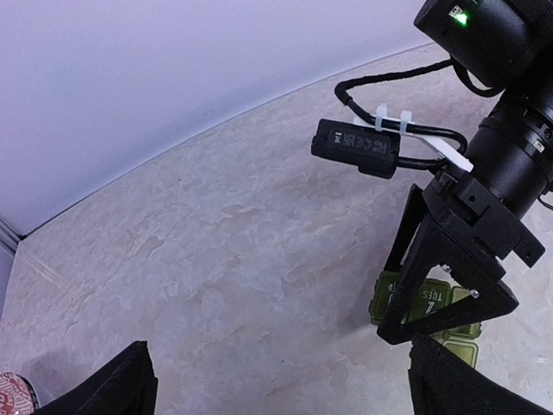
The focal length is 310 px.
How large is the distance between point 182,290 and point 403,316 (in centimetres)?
22.1

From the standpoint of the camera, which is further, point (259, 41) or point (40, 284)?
point (259, 41)

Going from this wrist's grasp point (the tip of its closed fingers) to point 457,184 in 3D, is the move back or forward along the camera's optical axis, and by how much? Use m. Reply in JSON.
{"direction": "forward", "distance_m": 0.039}

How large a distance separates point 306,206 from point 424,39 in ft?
1.75

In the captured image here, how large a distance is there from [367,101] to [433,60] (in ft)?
0.66

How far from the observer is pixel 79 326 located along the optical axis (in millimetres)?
293

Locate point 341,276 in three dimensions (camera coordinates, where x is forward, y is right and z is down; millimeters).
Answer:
(260, 57, 60)

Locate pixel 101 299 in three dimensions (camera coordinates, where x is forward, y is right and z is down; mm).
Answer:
(312, -210, 109)

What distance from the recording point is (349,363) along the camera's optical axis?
209mm

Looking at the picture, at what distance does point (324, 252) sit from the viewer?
0.28m

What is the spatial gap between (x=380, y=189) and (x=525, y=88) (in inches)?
7.81

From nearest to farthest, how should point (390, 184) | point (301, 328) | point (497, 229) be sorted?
point (497, 229)
point (301, 328)
point (390, 184)

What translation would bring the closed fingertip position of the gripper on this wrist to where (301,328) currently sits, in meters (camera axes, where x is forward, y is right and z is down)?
(0.144, 0.019, 0.048)

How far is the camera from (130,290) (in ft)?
1.02

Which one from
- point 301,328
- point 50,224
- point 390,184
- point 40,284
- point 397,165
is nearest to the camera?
point 397,165

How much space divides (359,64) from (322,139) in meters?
0.47

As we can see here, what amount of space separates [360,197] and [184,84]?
0.34 m

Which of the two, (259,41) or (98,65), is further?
(259,41)

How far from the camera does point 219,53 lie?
0.45 metres

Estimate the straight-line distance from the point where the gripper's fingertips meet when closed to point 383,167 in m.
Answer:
0.12

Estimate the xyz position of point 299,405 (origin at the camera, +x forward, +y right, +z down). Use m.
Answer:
(0.197, 0.017, 0.148)

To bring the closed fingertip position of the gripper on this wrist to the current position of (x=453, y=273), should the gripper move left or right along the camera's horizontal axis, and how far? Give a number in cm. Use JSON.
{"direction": "right", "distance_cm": 8.6}

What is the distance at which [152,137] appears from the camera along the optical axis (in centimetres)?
49.6

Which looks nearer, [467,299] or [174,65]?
[467,299]

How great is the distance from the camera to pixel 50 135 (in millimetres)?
407

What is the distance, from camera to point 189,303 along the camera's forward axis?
28.2 centimetres

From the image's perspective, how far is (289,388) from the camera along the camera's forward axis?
0.21 metres
